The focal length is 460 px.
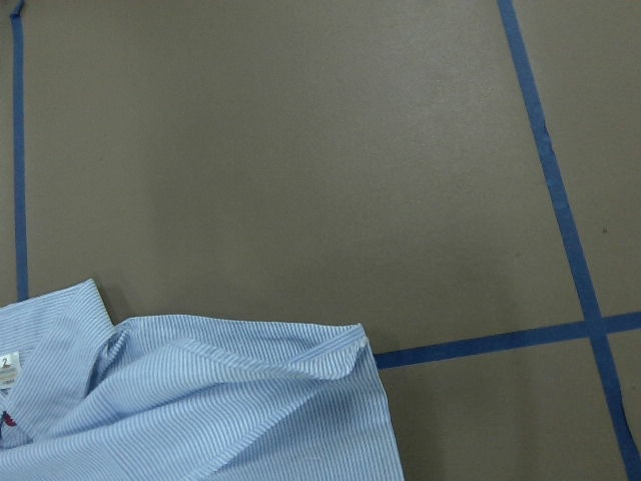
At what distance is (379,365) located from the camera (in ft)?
0.989

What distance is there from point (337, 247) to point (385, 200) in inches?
1.82

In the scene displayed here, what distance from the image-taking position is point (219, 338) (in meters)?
0.320

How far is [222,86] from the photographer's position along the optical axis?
14.25 inches

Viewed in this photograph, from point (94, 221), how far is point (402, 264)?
0.237 meters

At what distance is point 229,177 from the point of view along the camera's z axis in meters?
0.346

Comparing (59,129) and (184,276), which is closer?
(184,276)

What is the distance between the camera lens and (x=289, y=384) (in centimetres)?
30.2

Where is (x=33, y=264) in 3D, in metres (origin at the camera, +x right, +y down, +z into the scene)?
(-0.226, 0.020, 0.362)

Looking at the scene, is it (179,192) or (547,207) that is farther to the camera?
(179,192)

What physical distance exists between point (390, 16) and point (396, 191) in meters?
0.137

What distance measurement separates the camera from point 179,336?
0.326m

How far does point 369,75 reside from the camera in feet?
1.122

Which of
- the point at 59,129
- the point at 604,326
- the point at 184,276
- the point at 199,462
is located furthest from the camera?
the point at 59,129

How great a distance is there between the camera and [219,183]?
13.63 inches

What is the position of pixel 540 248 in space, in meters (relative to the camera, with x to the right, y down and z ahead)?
(0.141, 0.006, 0.298)

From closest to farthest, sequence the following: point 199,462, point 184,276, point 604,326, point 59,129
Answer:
point 604,326 < point 199,462 < point 184,276 < point 59,129

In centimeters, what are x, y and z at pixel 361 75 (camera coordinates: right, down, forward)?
(2.9, -12.1, 34.3)

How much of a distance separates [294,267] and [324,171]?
0.235 feet

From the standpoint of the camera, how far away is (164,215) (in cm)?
35.0

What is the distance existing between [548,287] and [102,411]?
0.308m

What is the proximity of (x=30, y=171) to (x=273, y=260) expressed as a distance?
0.733 feet

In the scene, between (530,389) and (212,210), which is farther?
(212,210)
